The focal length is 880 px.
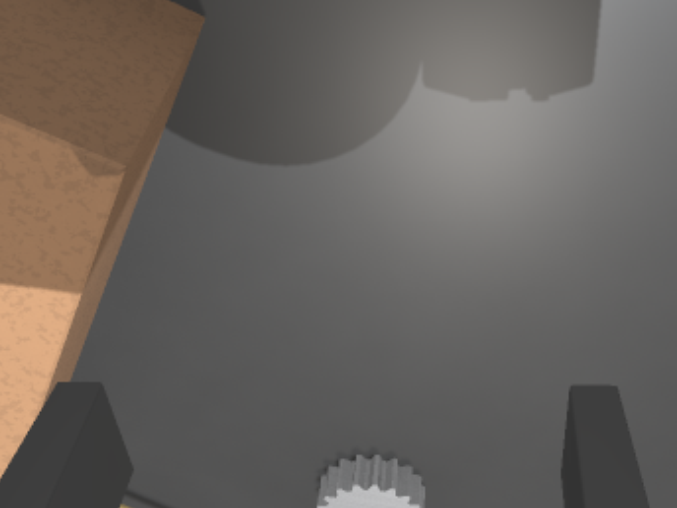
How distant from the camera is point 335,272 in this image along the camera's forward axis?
28.7 centimetres

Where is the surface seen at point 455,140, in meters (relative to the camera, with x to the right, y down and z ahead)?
(0.034, -0.032, 0.252)

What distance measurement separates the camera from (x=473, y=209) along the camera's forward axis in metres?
0.27

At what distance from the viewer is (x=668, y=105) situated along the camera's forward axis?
23.8 cm

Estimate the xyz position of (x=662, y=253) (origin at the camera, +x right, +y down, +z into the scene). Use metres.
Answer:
(0.101, 0.000, 0.268)

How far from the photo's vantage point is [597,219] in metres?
0.26

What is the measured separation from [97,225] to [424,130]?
0.10m

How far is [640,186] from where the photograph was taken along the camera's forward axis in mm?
254

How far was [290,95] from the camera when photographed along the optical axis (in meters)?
0.25

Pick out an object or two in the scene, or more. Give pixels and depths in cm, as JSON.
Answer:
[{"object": "gear", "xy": [370, 503], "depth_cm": 33.7}]

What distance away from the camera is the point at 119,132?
0.616ft

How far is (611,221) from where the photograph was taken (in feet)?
0.86
